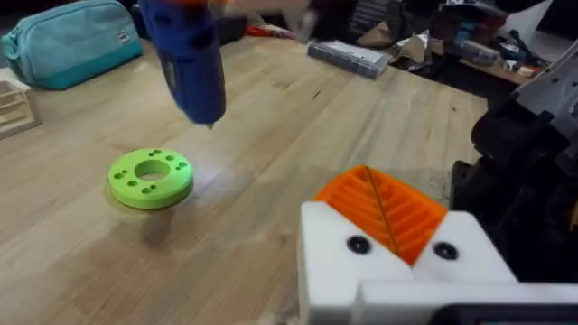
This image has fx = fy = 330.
[INFO] camera range to the point at x=377, y=158: 0.522 metres.
[INFO] the point at x=121, y=13 vs the point at x=165, y=233 farther: The point at x=121, y=13.
[INFO] measured depth of the point at x=327, y=269: 0.106 metres.
[INFO] the point at x=36, y=83 depth from viewpoint: 0.481 metres.
